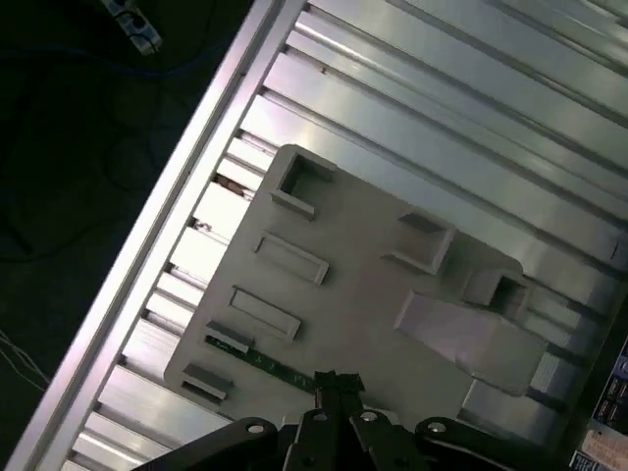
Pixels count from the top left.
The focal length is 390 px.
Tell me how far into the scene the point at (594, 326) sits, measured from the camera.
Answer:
Approx. 31.4 cm
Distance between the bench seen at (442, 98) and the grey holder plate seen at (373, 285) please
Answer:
Approx. 16.3 cm
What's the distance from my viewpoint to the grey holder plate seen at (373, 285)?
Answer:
Approx. 30.0 cm
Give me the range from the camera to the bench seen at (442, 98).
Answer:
Approx. 31.8 cm
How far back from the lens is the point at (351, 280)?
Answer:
Approx. 30.0 cm
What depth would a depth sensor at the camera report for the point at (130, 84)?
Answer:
Approx. 113.4 cm
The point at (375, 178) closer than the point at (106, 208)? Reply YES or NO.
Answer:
YES
